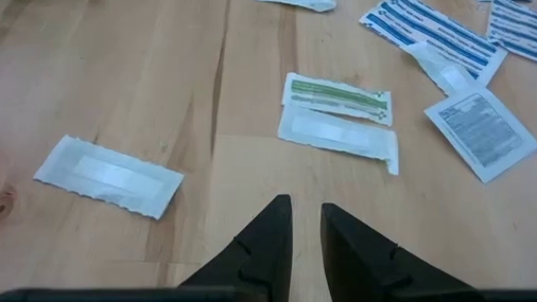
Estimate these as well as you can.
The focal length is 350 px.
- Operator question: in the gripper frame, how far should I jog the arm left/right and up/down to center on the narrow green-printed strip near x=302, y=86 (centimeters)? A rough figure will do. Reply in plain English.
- The sideways and vertical offset from the gripper's axis to the narrow green-printed strip near x=302, y=86 is 1 centimeter right and 3 centimeters up.
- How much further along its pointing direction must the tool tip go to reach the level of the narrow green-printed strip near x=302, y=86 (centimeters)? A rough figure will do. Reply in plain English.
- Moving straight along its axis, the tool tip reaches the level of the narrow green-printed strip near x=302, y=86 after 10 centimeters.
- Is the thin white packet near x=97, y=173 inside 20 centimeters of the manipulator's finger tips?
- yep
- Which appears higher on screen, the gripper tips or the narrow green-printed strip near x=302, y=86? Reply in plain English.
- In the picture, the narrow green-printed strip near x=302, y=86 appears higher than the gripper tips.
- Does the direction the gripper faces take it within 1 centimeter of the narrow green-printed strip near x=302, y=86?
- nope
